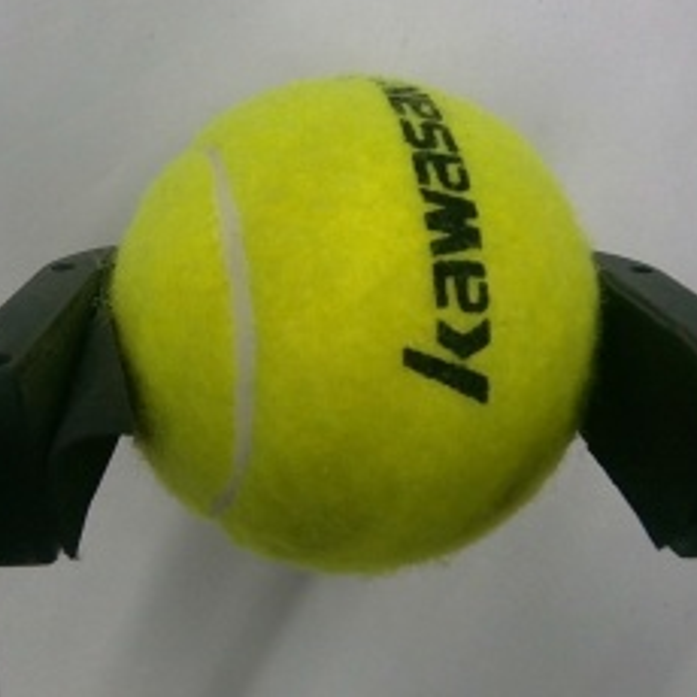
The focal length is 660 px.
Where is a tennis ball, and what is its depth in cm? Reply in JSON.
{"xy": [353, 280], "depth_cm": 5.7}
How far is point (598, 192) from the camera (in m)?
0.13
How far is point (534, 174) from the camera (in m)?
0.07
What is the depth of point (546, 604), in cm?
14.8
